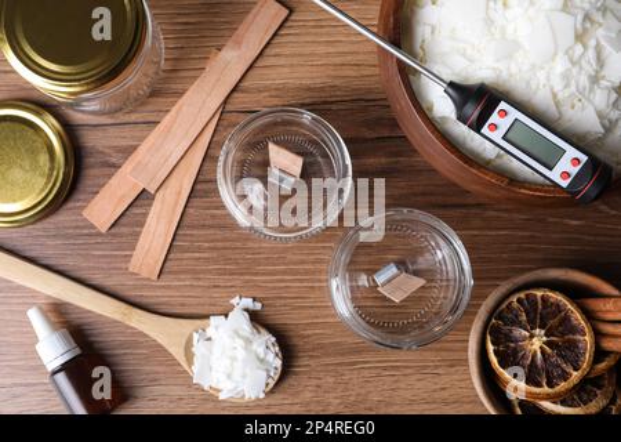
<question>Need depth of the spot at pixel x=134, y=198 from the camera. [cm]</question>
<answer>I'd estimate 56.1 centimetres.</answer>
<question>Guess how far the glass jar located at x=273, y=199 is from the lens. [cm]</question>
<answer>The depth is 57.1 centimetres.</answer>
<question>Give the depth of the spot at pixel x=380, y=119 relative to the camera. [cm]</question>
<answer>It's 56.1 centimetres away.</answer>
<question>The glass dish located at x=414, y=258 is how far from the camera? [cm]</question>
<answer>It's 57.5 centimetres away.</answer>
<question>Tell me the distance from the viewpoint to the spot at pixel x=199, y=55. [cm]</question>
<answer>Somewhere near 56.1 centimetres.</answer>
